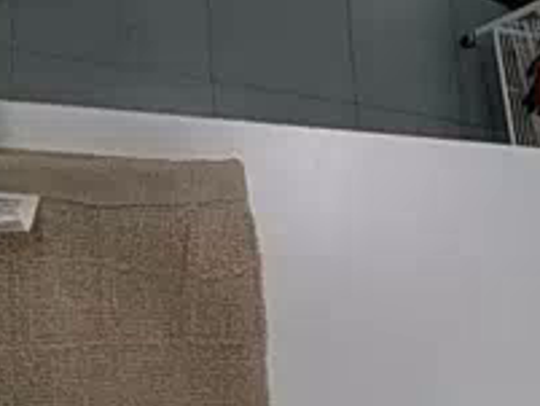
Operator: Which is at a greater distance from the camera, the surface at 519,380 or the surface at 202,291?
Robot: surface at 519,380
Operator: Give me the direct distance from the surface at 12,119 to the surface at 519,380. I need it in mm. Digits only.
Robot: 304
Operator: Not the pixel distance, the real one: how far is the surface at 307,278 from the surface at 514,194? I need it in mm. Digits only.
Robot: 169
